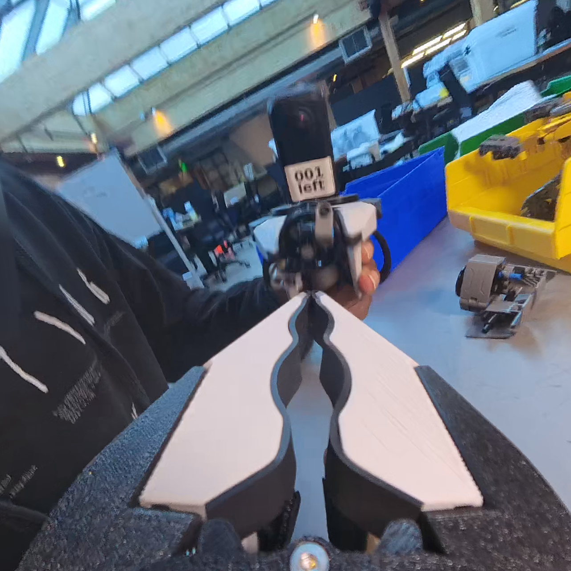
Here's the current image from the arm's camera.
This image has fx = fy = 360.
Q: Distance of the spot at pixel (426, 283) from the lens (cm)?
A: 42.6 cm.
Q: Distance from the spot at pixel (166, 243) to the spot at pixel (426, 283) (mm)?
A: 3136 mm.
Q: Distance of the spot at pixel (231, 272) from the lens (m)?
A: 4.830 m.
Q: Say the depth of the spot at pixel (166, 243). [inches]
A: 130.2 in.
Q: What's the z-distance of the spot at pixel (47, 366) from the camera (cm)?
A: 26.6 cm.
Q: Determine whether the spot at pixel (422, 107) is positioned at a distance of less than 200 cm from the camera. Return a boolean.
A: False
